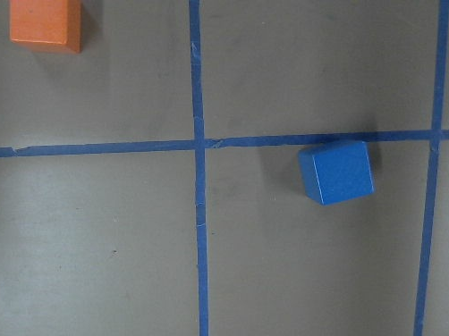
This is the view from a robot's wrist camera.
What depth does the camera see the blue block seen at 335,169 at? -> Approx. 0.371 m.
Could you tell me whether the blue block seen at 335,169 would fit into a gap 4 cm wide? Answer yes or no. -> No.
